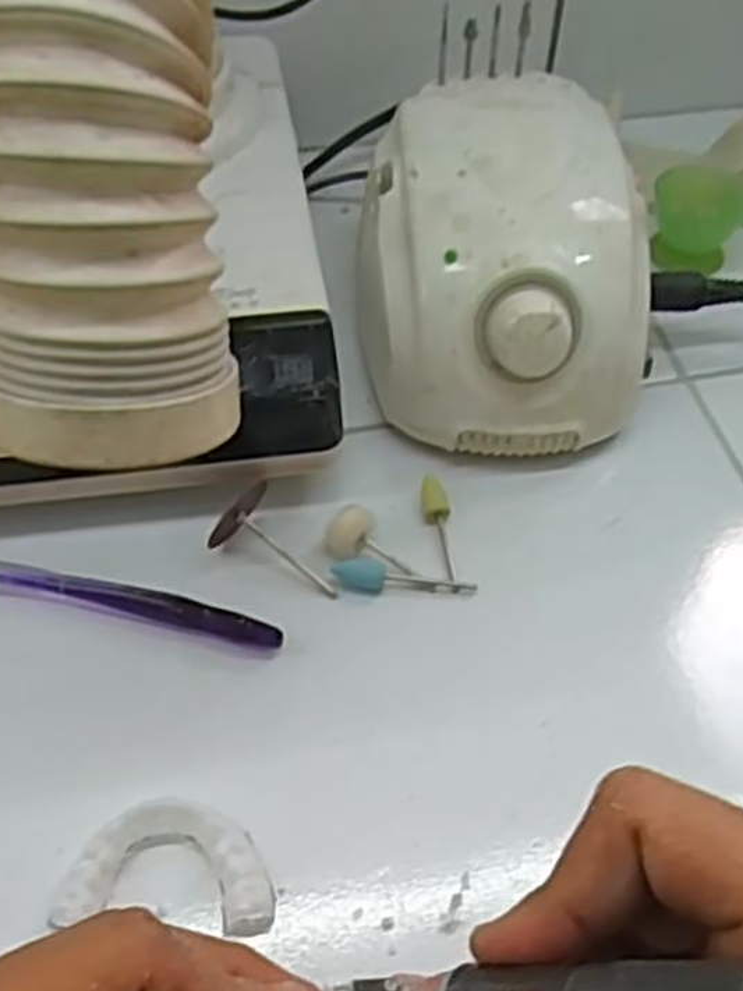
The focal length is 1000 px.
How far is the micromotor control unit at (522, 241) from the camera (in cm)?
38.8
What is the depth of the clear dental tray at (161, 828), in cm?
28.9
